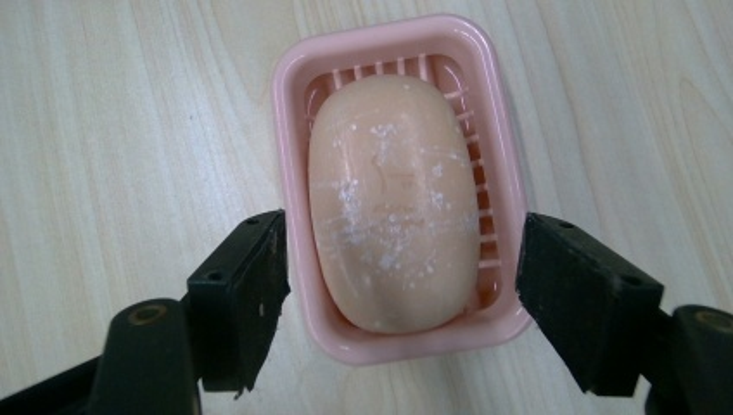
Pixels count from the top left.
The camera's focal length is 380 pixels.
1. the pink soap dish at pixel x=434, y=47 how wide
3.2 inches
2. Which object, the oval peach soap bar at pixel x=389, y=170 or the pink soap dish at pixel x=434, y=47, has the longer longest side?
The pink soap dish
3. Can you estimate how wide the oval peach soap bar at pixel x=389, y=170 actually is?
2.2 inches
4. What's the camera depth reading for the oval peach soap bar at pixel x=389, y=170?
4.8 inches
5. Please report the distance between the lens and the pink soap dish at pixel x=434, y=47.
5.4 inches
